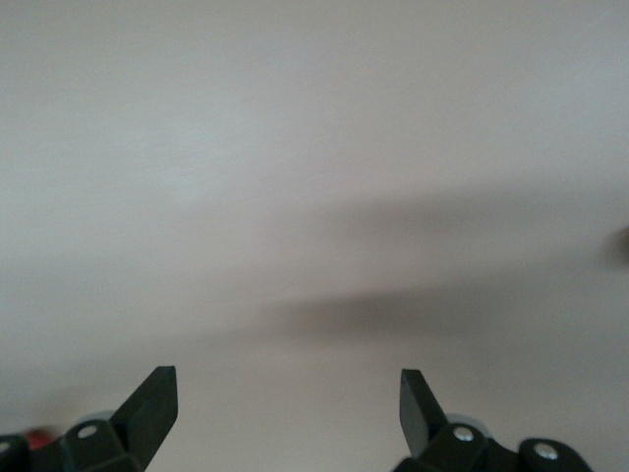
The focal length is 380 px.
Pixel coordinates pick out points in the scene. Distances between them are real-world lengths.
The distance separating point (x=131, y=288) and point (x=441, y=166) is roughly 24.7 cm.
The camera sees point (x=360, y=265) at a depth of 27.8 cm.
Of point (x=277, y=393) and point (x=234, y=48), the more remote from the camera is point (x=277, y=393).
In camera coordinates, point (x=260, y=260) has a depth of 28.2 cm.
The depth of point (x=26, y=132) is 27.5 cm.
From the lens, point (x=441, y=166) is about 26.3 cm away.
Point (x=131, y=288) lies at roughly 29.1 cm from the camera.
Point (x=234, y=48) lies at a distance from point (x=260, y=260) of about 14.8 cm.
